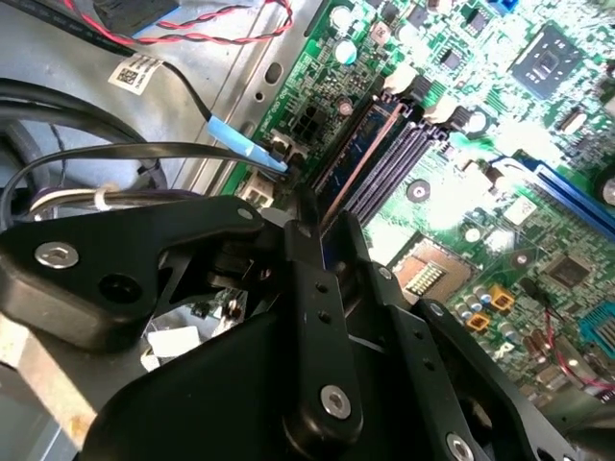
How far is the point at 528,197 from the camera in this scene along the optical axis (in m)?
0.188

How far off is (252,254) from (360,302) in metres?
0.035

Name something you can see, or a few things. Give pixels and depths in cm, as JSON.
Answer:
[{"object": "ram", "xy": [364, 158], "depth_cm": 16.3}]

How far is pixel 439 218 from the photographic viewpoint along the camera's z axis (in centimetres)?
19.2

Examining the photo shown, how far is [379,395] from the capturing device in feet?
0.249

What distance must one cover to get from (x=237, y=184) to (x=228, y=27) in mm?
67

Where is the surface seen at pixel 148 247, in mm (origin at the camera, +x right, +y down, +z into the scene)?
(-33, 4, 78)

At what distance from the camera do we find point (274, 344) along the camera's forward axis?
78mm

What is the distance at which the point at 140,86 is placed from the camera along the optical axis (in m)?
0.146

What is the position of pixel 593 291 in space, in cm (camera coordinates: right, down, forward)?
(16.8, 3.6, 22.0)

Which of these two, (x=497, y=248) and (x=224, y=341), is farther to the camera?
(x=497, y=248)

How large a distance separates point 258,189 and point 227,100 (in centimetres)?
4.7

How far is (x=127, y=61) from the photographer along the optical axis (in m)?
0.150

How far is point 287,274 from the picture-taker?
9.8 centimetres

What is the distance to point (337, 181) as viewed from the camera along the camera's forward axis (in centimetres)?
16.7

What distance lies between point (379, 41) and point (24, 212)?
16.1 centimetres

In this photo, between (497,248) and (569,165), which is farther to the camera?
(497,248)

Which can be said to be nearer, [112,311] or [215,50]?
[112,311]
